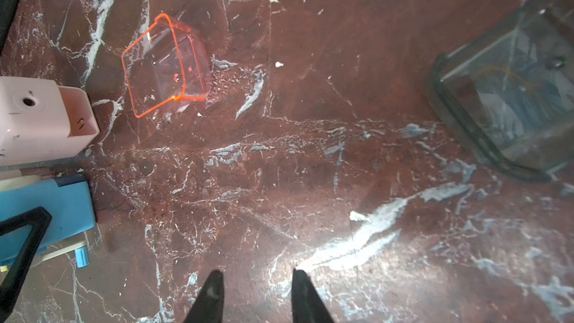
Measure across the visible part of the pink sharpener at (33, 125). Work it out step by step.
Real span ~ 7.7 cm
Endpoints: (33, 77), (33, 162)
Apparent span = 162 - 77 = 85 px
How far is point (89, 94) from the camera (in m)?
0.27
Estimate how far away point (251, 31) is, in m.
0.17
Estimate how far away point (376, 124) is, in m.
0.14
